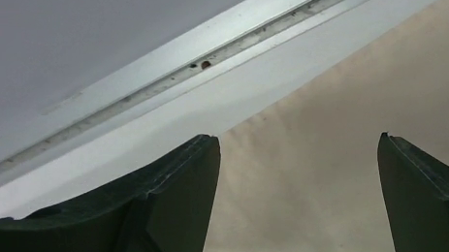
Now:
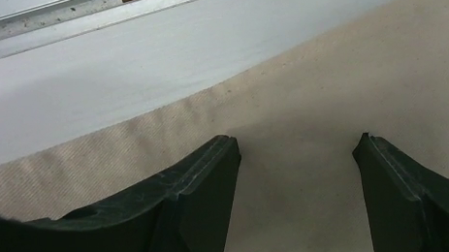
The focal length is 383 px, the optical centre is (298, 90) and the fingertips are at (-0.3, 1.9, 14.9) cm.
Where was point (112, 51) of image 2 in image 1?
[196, 106]
